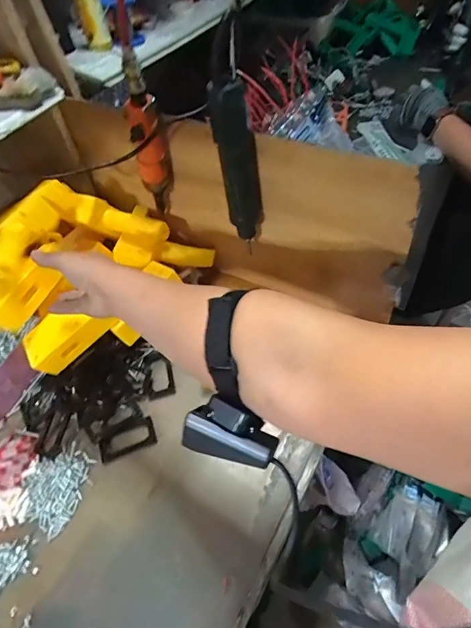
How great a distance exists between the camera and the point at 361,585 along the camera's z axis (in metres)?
1.029

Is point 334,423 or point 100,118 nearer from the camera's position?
point 334,423

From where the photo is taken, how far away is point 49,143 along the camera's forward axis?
70.5 cm

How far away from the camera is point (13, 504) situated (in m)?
0.515

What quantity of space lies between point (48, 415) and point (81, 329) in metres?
0.135

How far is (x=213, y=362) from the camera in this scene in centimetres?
28.8

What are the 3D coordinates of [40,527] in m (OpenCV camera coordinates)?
(-0.235, 0.260, 0.498)

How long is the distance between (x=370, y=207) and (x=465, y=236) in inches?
29.96

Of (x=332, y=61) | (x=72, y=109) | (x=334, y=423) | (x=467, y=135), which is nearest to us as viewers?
(x=334, y=423)

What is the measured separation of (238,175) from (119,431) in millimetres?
384

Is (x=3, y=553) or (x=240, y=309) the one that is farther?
(x=3, y=553)

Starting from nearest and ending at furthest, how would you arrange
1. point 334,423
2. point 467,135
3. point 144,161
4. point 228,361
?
1. point 334,423
2. point 228,361
3. point 144,161
4. point 467,135

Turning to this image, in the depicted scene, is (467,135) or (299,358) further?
(467,135)

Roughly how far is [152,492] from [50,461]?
6.02 inches

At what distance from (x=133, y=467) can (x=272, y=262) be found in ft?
1.195

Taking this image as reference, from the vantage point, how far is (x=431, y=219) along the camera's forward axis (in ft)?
3.443

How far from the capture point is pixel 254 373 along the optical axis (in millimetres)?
272

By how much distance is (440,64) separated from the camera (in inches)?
45.18

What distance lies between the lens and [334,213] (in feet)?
1.655

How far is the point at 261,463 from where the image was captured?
11.02 inches

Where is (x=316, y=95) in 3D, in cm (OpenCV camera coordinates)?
(11.9, -31.6, 57.0)

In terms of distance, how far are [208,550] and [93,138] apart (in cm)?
63.6

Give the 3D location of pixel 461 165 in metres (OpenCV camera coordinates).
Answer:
(0.452, -0.297, 0.771)
